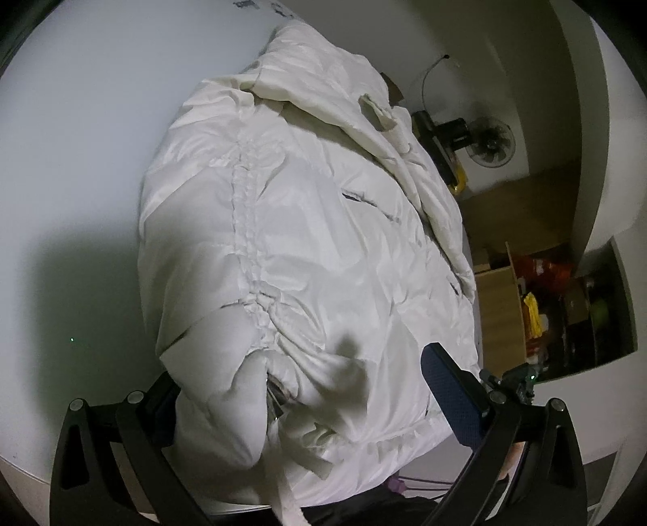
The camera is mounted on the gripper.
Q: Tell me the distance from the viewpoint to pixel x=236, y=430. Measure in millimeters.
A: 65 mm
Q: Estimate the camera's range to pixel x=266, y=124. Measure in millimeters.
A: 137 mm
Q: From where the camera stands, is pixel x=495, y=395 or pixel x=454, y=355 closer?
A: pixel x=495, y=395
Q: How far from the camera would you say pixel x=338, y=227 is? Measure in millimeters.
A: 169 mm
